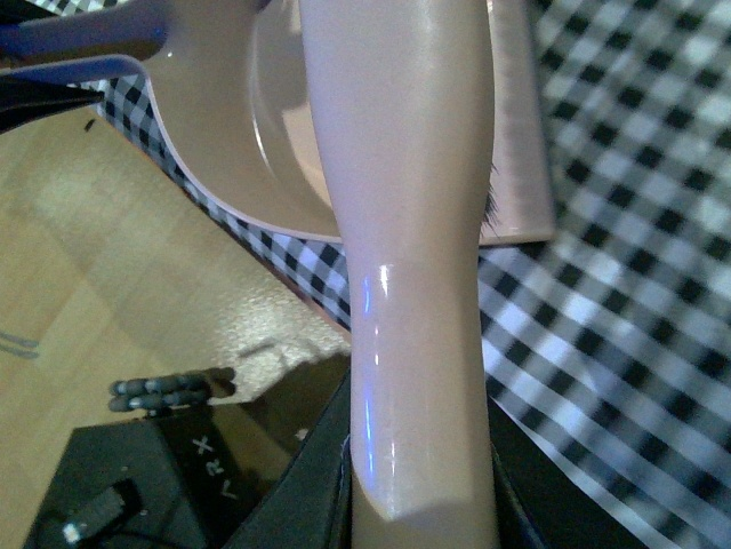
Operator: Distance from the brush handle seen at column 417, row 252 to the dustpan seen at column 217, row 113?
Robot: Approx. 194 mm.
Operator: Please determine whether the spot at column 665, row 165 is closer to the camera than the brush handle seen at column 417, row 252. (yes/no)
Robot: No.
Operator: nearer the camera? the spot at column 553, row 203 or the spot at column 131, row 477
Robot: The spot at column 553, row 203.
Operator: What's the distance from my viewpoint to the dustpan seen at column 217, row 113?
Robot: Approx. 231 mm.
